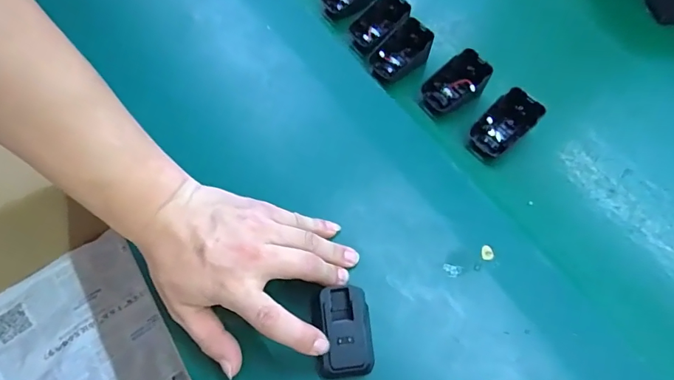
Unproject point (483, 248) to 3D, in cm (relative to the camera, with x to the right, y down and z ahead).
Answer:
(12.9, 5.2, 39.1)

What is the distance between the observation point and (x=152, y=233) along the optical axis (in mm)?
323

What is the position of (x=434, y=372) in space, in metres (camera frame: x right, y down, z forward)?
(0.074, 0.139, 0.337)

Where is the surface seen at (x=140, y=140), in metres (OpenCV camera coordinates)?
(-0.137, -0.034, 0.315)

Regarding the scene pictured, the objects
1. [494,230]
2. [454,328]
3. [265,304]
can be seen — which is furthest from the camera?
[494,230]

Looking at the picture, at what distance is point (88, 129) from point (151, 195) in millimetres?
60

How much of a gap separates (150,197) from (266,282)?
10.4 centimetres

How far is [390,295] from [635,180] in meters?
0.277

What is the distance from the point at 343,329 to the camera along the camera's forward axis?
0.327 m

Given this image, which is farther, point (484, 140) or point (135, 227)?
point (484, 140)

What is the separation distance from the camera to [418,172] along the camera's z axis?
1.427 feet

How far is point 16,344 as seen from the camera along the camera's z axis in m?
0.606

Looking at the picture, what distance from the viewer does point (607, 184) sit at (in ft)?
1.428

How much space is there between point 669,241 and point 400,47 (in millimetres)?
325

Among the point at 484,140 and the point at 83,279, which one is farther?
the point at 83,279

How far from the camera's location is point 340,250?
0.374 meters

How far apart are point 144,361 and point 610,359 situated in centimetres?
53.3

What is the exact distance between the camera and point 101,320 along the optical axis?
61.2 cm

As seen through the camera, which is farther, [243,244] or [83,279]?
[83,279]

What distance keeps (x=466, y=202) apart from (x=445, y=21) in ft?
2.614

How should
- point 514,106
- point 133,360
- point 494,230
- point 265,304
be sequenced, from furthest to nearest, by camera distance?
point 133,360 > point 514,106 > point 494,230 > point 265,304

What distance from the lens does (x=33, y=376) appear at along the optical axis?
58.5cm

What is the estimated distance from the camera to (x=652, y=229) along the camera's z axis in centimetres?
41.1
